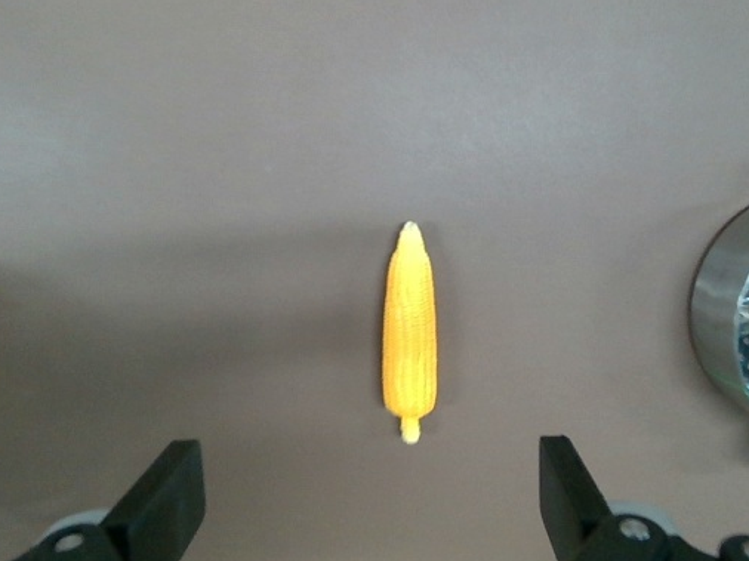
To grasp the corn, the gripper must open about 0.047 meters.
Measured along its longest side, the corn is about 0.214 meters.
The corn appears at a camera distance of 0.520 meters.
